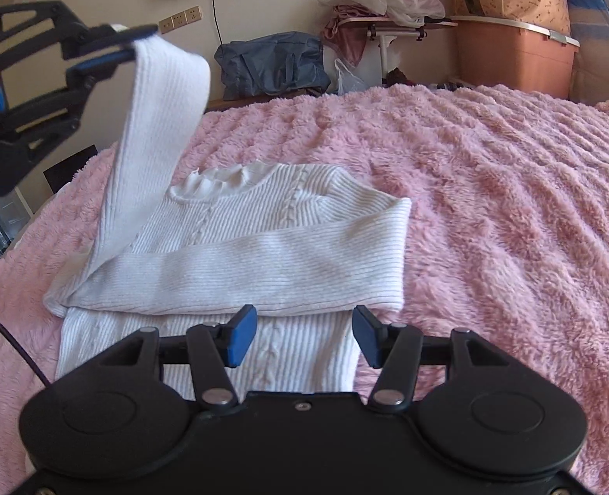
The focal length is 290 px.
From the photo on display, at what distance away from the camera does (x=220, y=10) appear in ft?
3.678

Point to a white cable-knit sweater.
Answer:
(263, 243)

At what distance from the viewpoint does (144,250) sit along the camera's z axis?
0.300 m

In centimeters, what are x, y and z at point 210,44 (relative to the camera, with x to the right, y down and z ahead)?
(-51.6, -112.0, 125.0)

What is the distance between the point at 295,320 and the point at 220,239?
12.6 centimetres

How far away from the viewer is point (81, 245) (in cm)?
34.8

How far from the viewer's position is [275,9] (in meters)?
1.131

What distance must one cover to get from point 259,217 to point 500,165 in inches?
12.39

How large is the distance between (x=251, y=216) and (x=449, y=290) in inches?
8.17

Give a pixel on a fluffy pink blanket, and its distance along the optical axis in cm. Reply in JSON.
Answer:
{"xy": [497, 181], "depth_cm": 28.0}

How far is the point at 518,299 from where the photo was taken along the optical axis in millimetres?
180

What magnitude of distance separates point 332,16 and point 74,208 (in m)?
1.300

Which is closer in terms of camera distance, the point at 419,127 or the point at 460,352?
the point at 460,352

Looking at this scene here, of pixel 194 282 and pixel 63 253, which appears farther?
pixel 63 253

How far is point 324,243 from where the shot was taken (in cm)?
24.5

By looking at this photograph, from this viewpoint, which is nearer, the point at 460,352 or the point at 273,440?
the point at 273,440

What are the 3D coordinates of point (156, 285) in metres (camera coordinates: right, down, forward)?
(-0.133, 0.034, 0.234)

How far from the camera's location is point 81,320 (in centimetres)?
23.8

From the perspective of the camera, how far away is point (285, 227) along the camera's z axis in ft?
0.913
